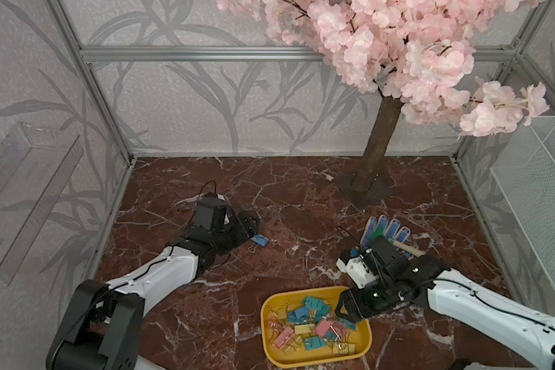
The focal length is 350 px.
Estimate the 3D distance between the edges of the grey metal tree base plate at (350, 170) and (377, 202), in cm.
13.4
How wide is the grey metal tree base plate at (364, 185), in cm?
11.5
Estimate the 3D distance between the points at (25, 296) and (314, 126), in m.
0.920
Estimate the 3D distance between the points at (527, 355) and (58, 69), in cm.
113.6
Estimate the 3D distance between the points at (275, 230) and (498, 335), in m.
0.637
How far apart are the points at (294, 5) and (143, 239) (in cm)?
77.7
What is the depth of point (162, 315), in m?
0.876
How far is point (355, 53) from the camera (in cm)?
53.5
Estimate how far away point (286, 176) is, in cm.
117.5
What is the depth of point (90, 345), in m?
0.453
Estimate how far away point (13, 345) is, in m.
0.753
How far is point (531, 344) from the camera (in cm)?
44.9
